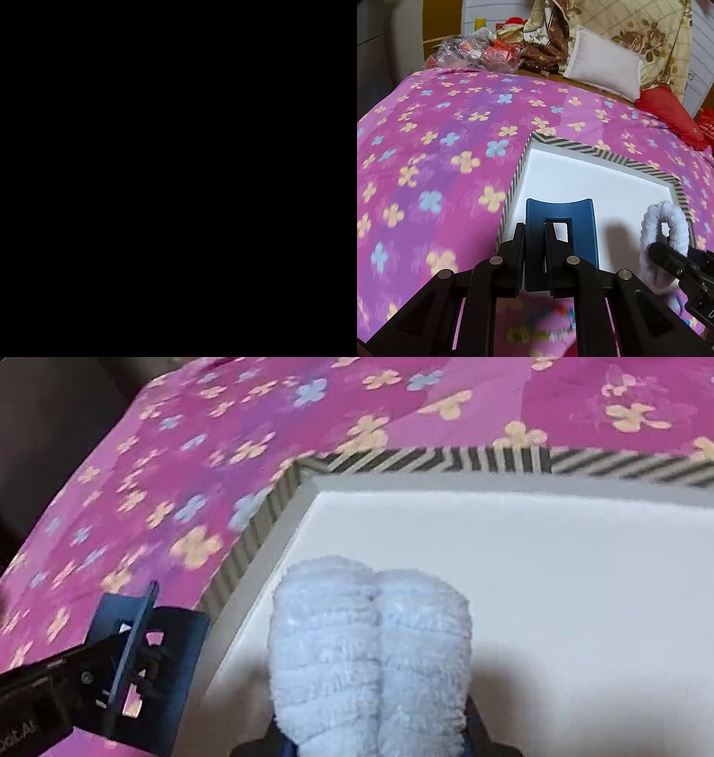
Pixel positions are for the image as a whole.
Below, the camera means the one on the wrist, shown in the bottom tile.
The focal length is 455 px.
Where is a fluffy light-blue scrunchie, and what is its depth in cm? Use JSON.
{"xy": [373, 691], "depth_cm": 9.4}
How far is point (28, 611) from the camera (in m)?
0.450
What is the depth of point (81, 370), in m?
1.078
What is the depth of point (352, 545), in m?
0.298
